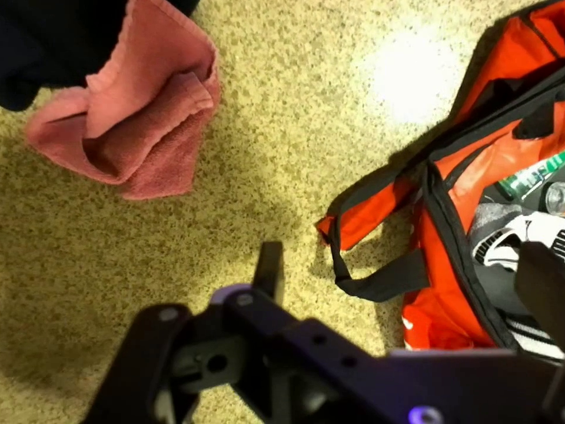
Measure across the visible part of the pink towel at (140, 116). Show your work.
Physical size ≈ 16.2 cm
Endpoints: (90, 177), (207, 36)
Size in the image = √((207 - 90)² + (177 - 36)²) = 183 px
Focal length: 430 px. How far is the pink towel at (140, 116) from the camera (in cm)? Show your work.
Depth = focal length × physical size / size in the image = 430 × 16.2 / 183 = 38.1 cm
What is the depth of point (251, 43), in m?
0.418
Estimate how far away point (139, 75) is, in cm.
35.5
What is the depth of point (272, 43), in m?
0.419
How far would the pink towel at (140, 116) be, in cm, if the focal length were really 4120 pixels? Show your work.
Depth = focal length × physical size / size in the image = 4120 × 16.2 / 183 = 364.7 cm
